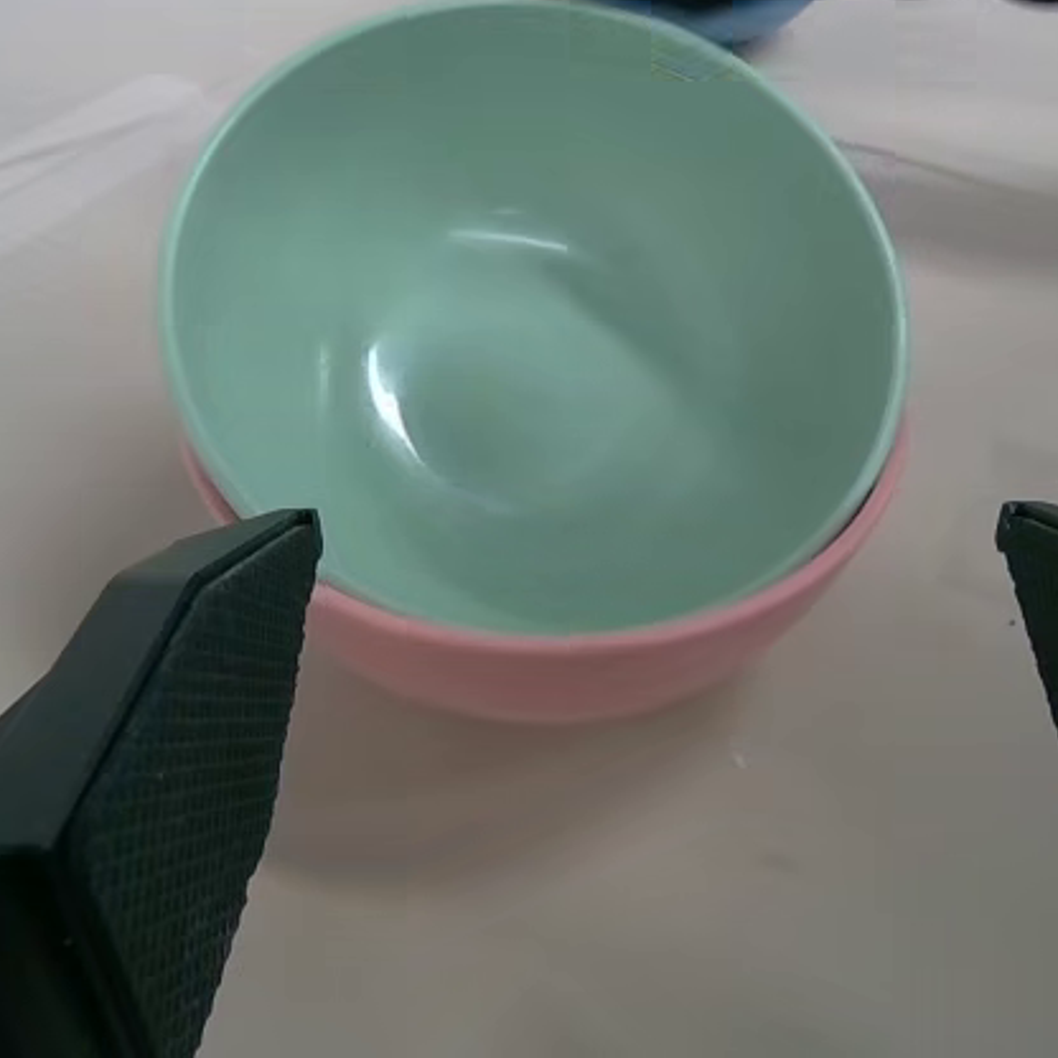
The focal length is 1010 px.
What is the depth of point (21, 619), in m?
0.210
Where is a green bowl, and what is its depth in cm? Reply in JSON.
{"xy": [532, 296], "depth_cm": 23.0}
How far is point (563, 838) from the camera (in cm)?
17.7
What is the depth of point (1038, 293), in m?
0.311
